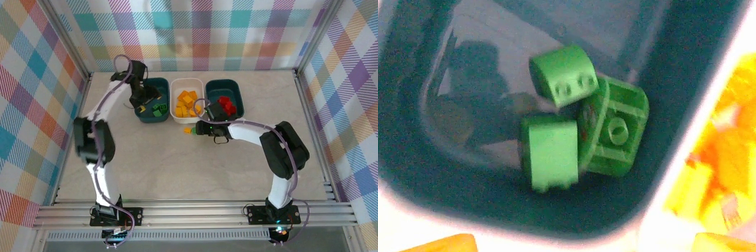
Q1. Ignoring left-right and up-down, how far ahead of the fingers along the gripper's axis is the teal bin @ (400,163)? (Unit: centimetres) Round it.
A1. 5 cm

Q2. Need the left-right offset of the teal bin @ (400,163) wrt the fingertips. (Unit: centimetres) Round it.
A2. left: 9 cm

